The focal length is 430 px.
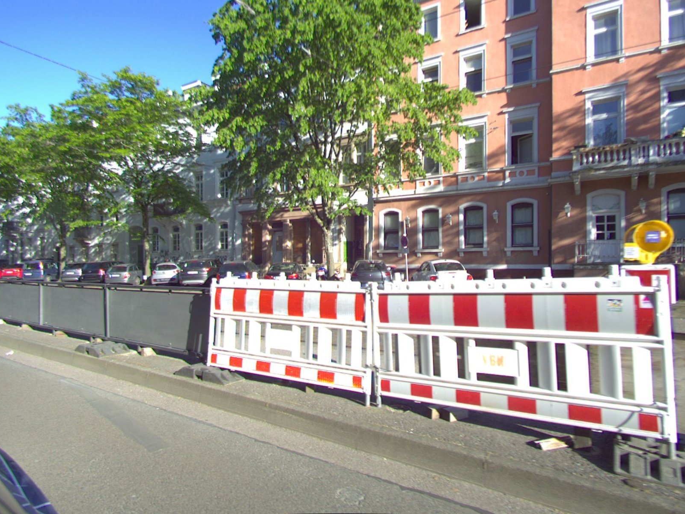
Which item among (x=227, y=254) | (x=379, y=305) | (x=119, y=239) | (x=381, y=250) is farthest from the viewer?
(x=119, y=239)

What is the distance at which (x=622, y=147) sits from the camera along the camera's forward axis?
16.4 meters

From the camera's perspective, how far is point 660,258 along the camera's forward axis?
16.2 meters

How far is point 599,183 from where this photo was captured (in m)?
17.6

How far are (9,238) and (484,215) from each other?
52.2m

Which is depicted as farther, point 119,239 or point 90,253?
point 90,253

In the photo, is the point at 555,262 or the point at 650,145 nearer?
the point at 650,145

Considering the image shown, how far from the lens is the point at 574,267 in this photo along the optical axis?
18.0 m

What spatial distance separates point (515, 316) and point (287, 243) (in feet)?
59.5

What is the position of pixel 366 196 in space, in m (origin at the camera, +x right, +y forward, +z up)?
(1.39, 24.35, 3.37)

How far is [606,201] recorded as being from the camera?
17558mm

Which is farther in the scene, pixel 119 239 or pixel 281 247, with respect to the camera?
pixel 119 239

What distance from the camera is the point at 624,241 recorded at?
52.0 feet

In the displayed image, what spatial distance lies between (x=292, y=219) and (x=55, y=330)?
2018 cm

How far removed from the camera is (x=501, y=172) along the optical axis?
20354 millimetres

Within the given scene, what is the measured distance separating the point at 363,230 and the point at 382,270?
8882 millimetres

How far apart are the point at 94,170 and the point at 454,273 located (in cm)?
2770

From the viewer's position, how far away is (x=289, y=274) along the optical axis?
64.3 feet

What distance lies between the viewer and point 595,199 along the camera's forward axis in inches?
700

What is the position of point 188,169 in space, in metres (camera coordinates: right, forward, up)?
(-11.70, 32.62, 6.45)

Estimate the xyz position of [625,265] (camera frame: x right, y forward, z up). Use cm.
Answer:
(1048, 1573, -31)

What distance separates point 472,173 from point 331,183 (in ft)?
23.9

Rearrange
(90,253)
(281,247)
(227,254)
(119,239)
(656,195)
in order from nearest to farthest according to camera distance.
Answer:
(656,195)
(281,247)
(227,254)
(119,239)
(90,253)
